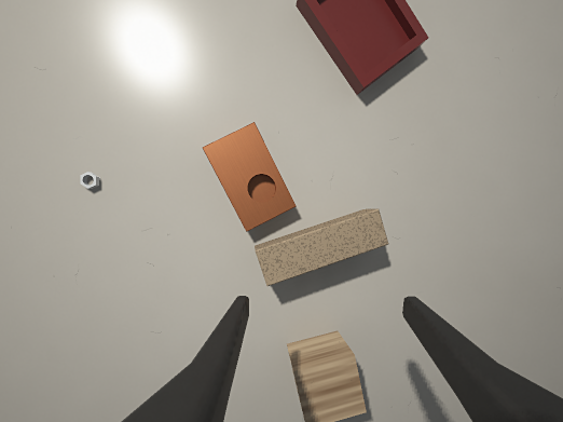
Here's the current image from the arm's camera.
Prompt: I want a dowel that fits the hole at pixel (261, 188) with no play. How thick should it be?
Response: approx. 1.9cm

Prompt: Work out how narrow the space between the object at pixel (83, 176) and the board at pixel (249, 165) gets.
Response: approx. 7.2cm

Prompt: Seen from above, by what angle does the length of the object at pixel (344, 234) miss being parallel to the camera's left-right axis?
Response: approx. 18 degrees

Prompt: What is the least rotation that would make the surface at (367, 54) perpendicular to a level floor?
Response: approx. 90 degrees

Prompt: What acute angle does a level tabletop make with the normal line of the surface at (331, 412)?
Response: approx. 90 degrees

